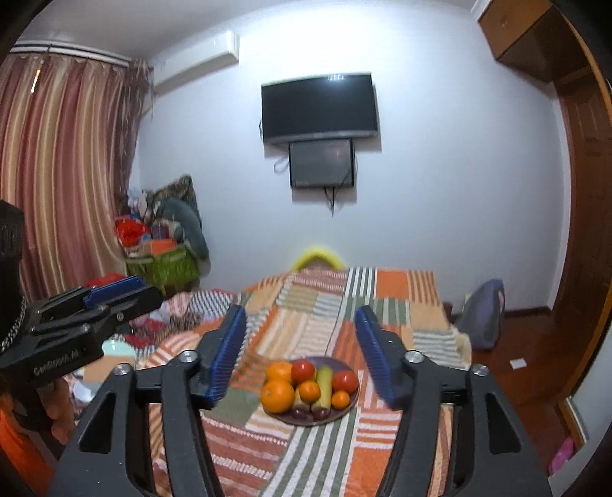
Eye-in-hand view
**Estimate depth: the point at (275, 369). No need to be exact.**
approx. 0.4 meters

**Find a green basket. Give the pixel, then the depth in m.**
(168, 263), 1.5 meters

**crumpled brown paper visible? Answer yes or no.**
no

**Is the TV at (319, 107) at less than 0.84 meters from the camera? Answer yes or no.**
no

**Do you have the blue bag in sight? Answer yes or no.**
yes

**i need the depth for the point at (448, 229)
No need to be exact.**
approx. 1.3 meters

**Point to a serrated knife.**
no serrated knife in this image

